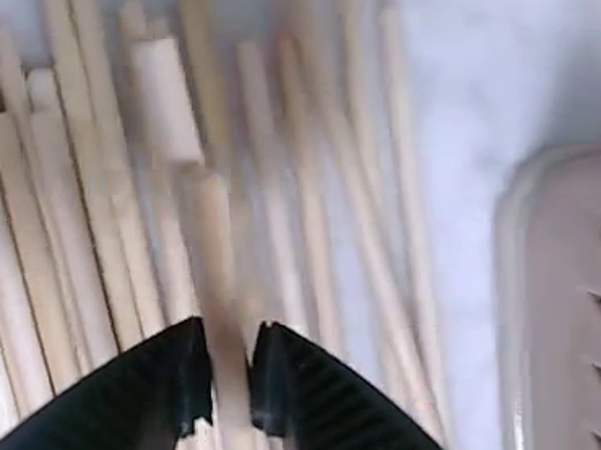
need distance the spot at pixel (181, 23) to the spot at pixel (553, 294)
(Unit: cm)
10.6 cm
Please tell me the depth of the spot at pixel (224, 171) as seen from the camera. (Unit: cm)
15.7 cm
Where along the depth axis is the spot at pixel (181, 23), counting from the camera (cm)?
15.0 cm
Estimate how far from the lens the spot at pixel (73, 62) is. (Unit: cm)
14.3 cm
What's the camera's distance to the spot at pixel (263, 18) (cm)?
15.5 cm
For this image, determine the depth of the spot at pixel (553, 294). (Unit: cm)
17.8 cm
